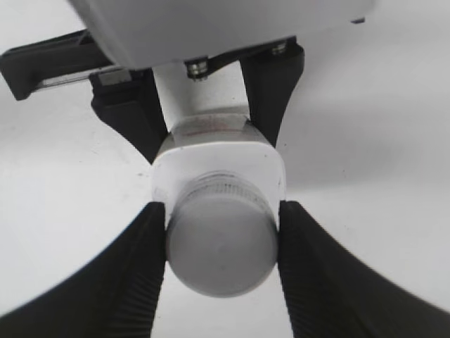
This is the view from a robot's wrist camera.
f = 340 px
Input: Relative to the gripper, where exactly is the cap near (221,246): left/right, above/below, ahead/behind? Roughly is fine. Reply in plain English.
Output: Move the gripper 0 centimeters left, 0 centimeters down and 1 centimeter back.
